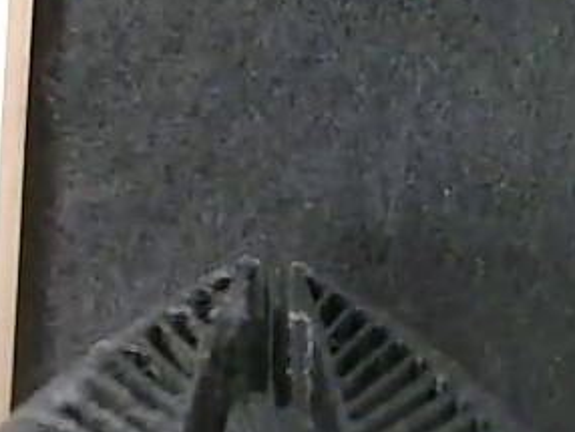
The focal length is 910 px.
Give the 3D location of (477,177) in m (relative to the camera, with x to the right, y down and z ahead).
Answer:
(0.030, -0.006, 0.144)

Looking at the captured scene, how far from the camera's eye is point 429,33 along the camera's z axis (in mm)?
145

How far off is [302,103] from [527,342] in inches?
2.05

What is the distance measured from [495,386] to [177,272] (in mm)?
53

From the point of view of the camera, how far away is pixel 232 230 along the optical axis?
0.147 meters

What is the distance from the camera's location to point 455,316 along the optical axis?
0.145 metres

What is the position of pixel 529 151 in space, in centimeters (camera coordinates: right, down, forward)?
(3.9, -1.0, 14.4)

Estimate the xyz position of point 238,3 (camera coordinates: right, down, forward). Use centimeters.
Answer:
(-0.8, -3.5, 14.8)

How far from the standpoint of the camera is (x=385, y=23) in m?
0.146

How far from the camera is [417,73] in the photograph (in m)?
0.145

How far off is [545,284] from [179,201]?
0.060 meters

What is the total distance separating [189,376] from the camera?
108 millimetres

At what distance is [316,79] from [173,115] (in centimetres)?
2.4

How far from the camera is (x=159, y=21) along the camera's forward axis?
0.490 feet

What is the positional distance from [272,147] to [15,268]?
0.150 ft

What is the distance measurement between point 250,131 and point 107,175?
0.024 meters

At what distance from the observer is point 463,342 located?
0.474 feet

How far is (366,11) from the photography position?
0.147 m
